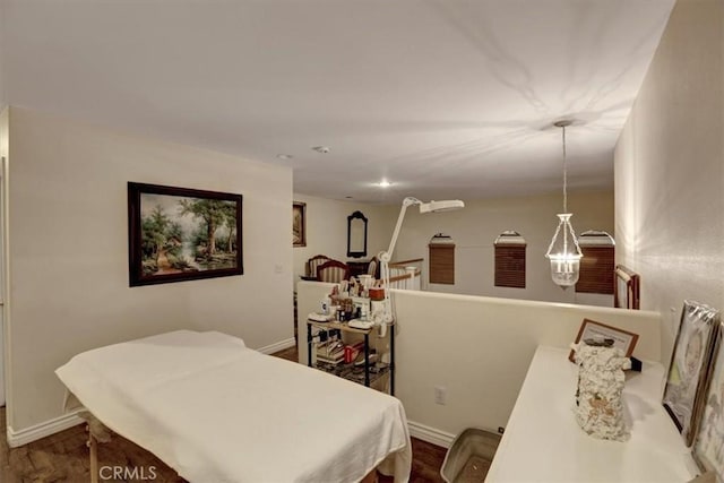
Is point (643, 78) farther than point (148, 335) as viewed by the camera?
No

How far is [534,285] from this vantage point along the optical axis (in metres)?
6.34

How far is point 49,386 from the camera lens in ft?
7.62

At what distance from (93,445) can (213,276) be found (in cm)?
164

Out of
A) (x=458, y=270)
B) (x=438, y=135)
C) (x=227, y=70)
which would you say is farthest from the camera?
(x=458, y=270)

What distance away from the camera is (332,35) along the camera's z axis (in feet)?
4.64

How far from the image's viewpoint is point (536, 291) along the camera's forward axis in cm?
633

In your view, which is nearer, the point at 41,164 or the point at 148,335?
the point at 41,164

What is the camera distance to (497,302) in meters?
2.09

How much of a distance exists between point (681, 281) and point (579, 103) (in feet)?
4.34

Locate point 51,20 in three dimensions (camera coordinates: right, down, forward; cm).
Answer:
(-124, -88, 132)

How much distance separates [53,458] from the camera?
2.09 meters

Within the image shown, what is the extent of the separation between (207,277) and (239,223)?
637 mm

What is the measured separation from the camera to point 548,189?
556cm

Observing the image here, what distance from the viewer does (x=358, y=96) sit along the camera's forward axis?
2.01m

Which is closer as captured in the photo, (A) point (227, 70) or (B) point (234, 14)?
(B) point (234, 14)

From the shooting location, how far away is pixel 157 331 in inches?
113

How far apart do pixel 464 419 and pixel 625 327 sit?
3.69ft

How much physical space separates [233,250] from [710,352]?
342 cm

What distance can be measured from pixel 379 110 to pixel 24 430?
320cm

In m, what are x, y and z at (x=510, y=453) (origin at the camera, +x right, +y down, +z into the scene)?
(0.45, 0.64, 1.01)

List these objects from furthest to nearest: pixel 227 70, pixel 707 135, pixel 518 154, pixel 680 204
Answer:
pixel 518 154
pixel 227 70
pixel 680 204
pixel 707 135

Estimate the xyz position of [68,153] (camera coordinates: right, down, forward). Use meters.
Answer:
(-2.11, -0.63, 2.38)
